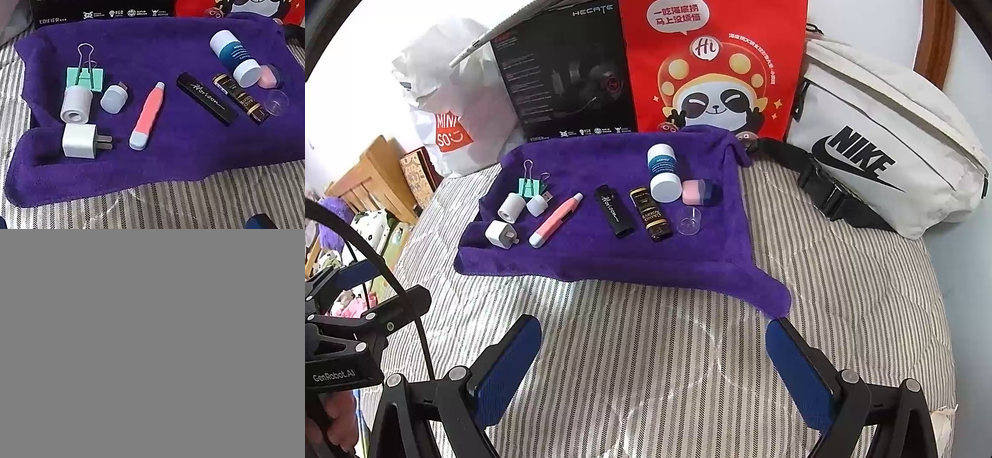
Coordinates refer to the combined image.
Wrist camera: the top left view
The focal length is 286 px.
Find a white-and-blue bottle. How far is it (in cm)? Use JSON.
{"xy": [236, 58], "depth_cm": 31.9}
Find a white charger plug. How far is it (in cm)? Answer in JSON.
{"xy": [82, 140], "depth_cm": 25.4}
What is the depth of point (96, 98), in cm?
31.5
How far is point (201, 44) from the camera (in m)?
0.370
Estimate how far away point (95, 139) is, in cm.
26.1
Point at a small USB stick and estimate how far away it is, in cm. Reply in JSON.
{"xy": [114, 98], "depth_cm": 29.3}
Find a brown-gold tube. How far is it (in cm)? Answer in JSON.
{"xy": [240, 98], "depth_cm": 30.9}
